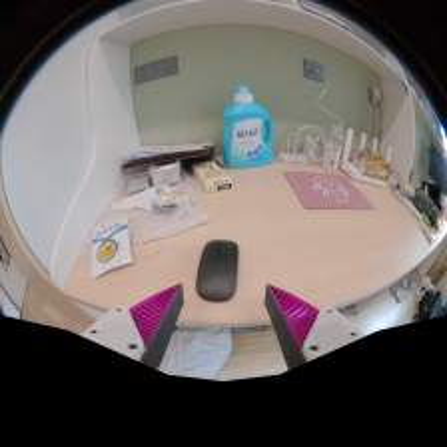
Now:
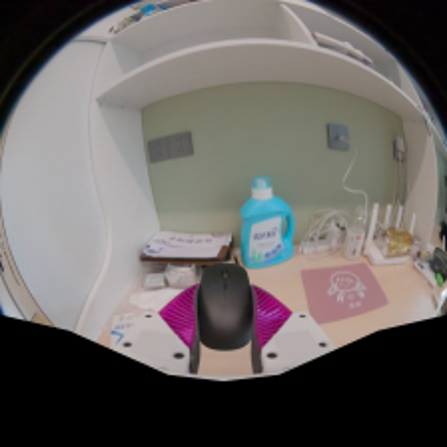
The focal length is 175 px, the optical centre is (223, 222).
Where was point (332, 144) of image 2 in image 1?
[308, 74]
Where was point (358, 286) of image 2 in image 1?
[341, 189]
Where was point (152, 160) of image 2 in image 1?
[137, 82]
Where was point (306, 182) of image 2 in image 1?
[283, 99]
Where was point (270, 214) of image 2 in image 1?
[252, 115]
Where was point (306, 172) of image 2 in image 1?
[283, 91]
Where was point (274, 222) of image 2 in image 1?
[255, 123]
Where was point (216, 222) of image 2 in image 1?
[197, 132]
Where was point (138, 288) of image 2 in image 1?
[120, 195]
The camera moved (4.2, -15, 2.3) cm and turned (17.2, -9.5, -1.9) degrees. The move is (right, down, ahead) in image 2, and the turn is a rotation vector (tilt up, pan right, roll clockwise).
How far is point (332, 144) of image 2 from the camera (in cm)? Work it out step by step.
Match in image 1: (308, 74)
Lens distortion: too large to triangulate
Estimated depth ≈ 46.5 cm
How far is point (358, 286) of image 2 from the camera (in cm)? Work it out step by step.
Match in image 1: (341, 189)
Lens distortion: too large to triangulate
Estimated depth ≈ 36.5 cm
